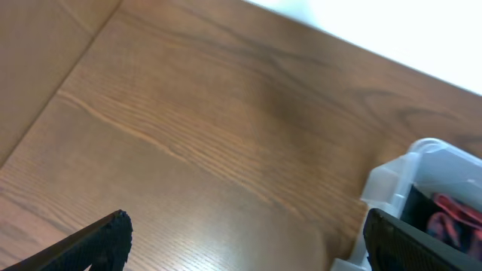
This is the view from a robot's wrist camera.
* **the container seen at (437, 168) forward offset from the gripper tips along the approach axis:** 21.3 centimeters.
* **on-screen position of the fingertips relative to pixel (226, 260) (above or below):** Above.
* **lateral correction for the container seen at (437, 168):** Right.
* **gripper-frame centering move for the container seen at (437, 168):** Right: 27.2 centimeters, down: 11.8 centimeters.
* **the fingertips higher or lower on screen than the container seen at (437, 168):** Lower.
